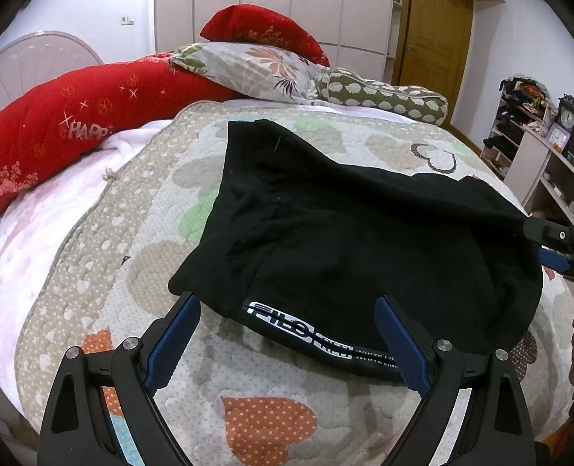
| real distance the floral pillow at (253, 69) to the black pants at (366, 231) (metres) | 0.537 |
| estimated depth of the black pants at (366, 231) (metres) | 0.221 |
| range point (381, 378) to the green bolster at (385, 94) (metres) | 0.694 |
| farther from camera (the floral pillow at (253, 69) vs the quilt at (275, 371)) | floral pillow |
| distance the quilt at (275, 371) to point (288, 212) (metres) | 0.146 |
| distance from camera to point (288, 212) (metres) | 0.228 |
| the green bolster at (385, 94) depth (from camera) (metres) | 0.547 |
| point (206, 161) vs point (281, 299) farther | point (206, 161) |
